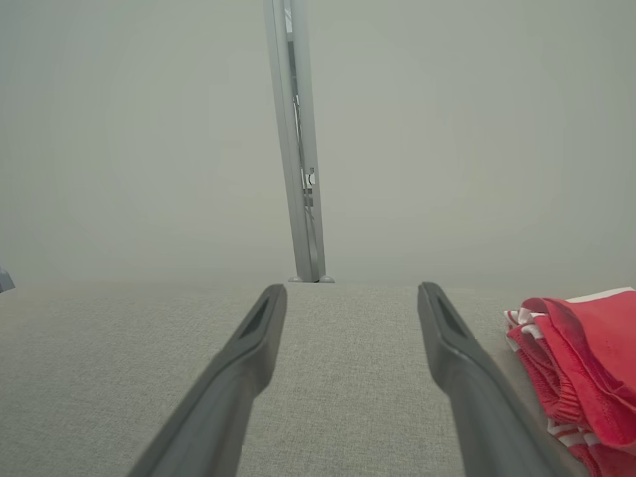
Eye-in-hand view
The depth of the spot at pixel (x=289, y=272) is 0.818 m.
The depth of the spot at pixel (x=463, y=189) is 0.656 m.
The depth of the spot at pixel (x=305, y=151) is 0.726 m.
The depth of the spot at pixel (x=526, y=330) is 0.251 m.
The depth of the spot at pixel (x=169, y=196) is 0.824 m.
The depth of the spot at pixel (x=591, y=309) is 0.246 m.
